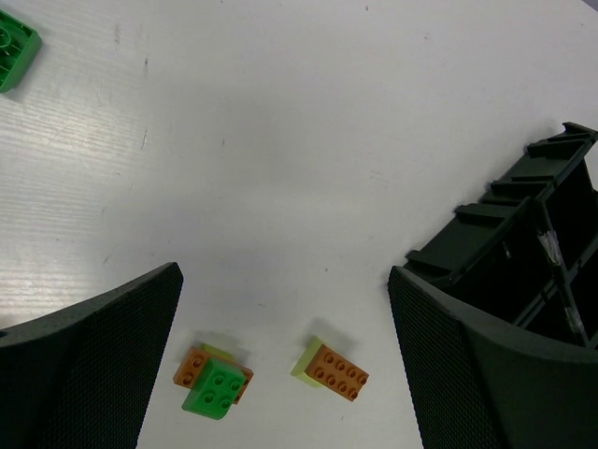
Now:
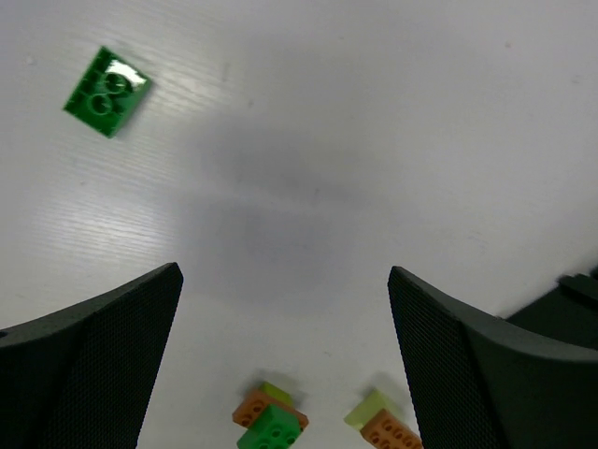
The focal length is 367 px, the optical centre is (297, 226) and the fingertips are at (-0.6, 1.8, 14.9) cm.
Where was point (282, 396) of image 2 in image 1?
[224, 355]
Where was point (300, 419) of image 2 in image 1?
[244, 371]
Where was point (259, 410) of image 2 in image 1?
[199, 365]
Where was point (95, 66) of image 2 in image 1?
out of view
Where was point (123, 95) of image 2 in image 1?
[12, 53]
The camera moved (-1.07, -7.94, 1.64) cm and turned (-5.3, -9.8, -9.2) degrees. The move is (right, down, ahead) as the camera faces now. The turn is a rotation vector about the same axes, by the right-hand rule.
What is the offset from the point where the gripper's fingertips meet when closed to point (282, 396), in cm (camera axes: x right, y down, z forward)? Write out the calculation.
Same point in image 1: (224, 355)
Lens distortion: small
Without the rotation = (224, 355) rotated by (5.3, 9.8, 9.2) degrees = (273, 308)
Shift in y = 308 - 396 = -88 px
Pixels from centre = 308 - 226 = 82 px
Depth = (focal length · move down - pixels from centre · move ahead) / shift = (367 · (-7.94) - 82 · 1.64) / (-88) = (-2913.98 - 134.48) / (-88) = -3048.46 / (-88) = 34.6 cm
Right of the camera = (x - centre x) · depth / focal length = (282 - 297) · 34.6 / 367 = -1.4 cm
Down from the camera = (y - centre y) · depth / focal length = (396 - 226) · 34.6 / 367 = 16.0 cm
Offset = (right, down, depth) - fingertips = (-1.4, 16.0, 34.6) - (-0.6, 1.8, 14.9) = (-0.8, 14.2, 19.7) cm
Would closing now pinch that exact spot? no
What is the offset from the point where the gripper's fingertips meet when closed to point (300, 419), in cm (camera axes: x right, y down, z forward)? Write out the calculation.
Same point in image 1: (244, 371)
Lens distortion: small
Without the rotation = (244, 371) rotated by (5.3, 9.8, 9.2) degrees = (289, 326)
Shift in y = 326 - 419 = -93 px
Pixels from centre = 326 - 226 = 100 px
Depth = (focal length · move down - pixels from centre · move ahead) / shift = (367 · (-7.94) - 100 · 1.64) / (-93) = (-2913.98 - 164) / (-93) = -3077.98 / (-93) = 33.1 cm
Right of the camera ≈ 0.2 cm
Down from the camera ≈ 17.6 cm
Offset = (right, down, depth) - fingertips = (0.2, 17.6, 33.1) - (-0.6, 1.8, 14.9) = (0.8, 15.8, 18.2) cm
Would closing now pinch that exact spot? no
